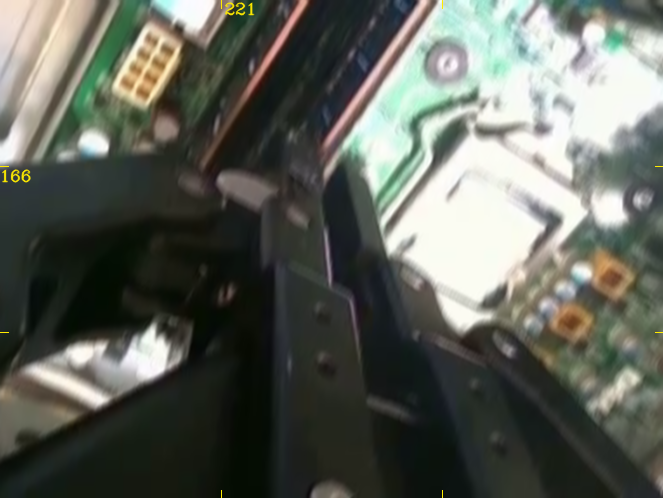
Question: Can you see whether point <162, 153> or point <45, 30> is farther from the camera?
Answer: point <45, 30>

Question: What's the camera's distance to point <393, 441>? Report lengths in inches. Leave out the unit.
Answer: 3.4

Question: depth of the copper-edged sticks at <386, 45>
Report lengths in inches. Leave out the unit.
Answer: 5.9

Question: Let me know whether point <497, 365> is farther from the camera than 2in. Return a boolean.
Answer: True

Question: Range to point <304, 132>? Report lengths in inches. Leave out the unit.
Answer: 6.6

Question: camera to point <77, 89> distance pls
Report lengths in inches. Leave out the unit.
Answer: 6.9

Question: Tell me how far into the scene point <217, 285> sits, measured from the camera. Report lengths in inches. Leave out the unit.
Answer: 4.3

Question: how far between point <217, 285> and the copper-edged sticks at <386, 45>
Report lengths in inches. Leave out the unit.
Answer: 2.8

